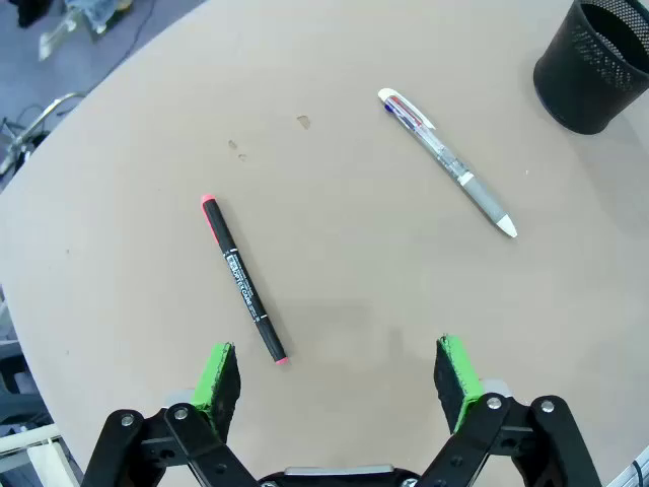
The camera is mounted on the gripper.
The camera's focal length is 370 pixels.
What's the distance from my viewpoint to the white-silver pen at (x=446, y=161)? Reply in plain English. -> The depth at the white-silver pen at (x=446, y=161) is 23.9 cm.
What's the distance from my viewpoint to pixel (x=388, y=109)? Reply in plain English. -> The depth at pixel (x=388, y=109) is 25.3 cm.
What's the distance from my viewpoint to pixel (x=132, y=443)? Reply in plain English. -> The depth at pixel (x=132, y=443) is 8.0 cm.
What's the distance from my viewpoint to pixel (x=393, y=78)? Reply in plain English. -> The depth at pixel (x=393, y=78) is 25.8 cm.
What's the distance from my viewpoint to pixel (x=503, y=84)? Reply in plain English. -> The depth at pixel (x=503, y=84) is 24.5 cm.
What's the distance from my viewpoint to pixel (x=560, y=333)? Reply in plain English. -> The depth at pixel (x=560, y=333) is 21.9 cm.
